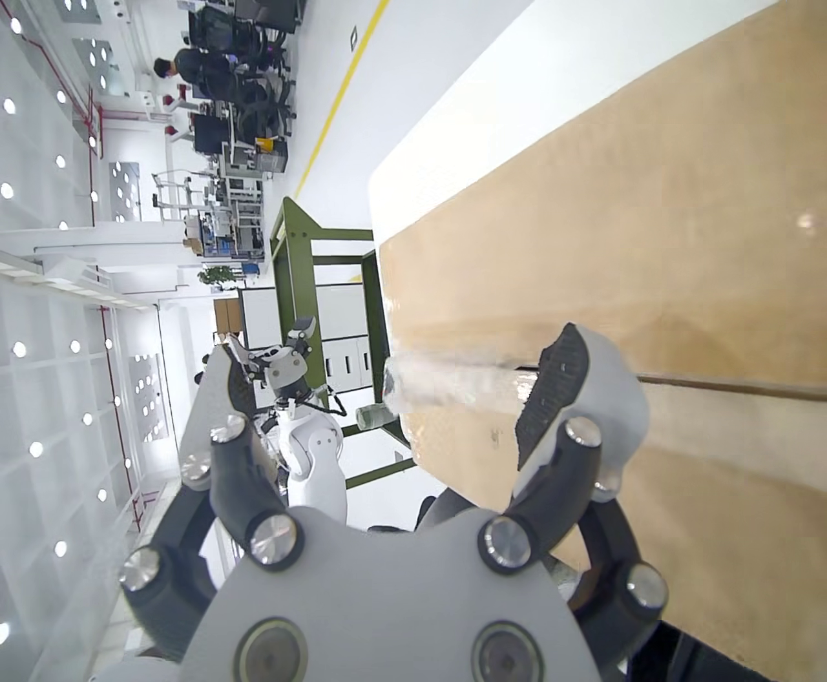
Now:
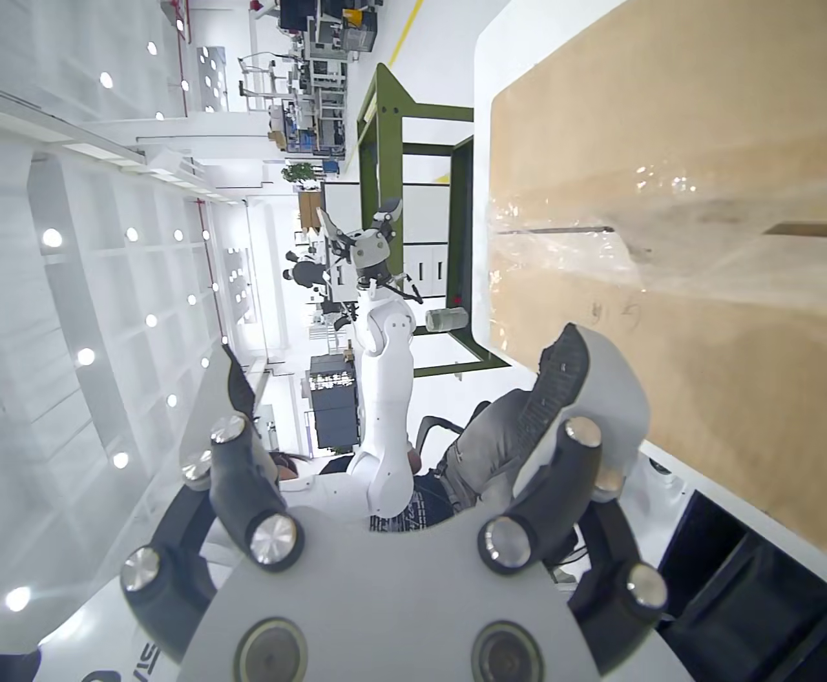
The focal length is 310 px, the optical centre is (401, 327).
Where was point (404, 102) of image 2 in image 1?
[312, 228]
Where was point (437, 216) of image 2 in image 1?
[355, 311]
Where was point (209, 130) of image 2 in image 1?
[118, 239]
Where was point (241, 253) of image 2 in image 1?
[150, 360]
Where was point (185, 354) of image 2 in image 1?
[78, 487]
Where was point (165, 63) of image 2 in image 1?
[74, 175]
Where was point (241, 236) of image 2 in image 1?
[151, 342]
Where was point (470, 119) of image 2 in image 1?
[372, 238]
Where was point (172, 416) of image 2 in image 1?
[61, 569]
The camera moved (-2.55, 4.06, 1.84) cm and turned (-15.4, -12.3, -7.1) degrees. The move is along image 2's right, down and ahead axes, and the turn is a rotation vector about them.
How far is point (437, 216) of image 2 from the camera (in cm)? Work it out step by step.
In image 1: (355, 311)
Lens distortion: small
Corrected for the turn = (355, 311) rotated by (15.4, 12.3, 7.1) degrees = (429, 223)
Parallax in x = 429 - 437 = -8 px, too small to triangulate
Estimated depth ~ 175.2 cm
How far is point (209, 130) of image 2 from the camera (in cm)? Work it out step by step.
In image 1: (118, 239)
Lens distortion: too large to triangulate
Estimated depth ~ 448.1 cm
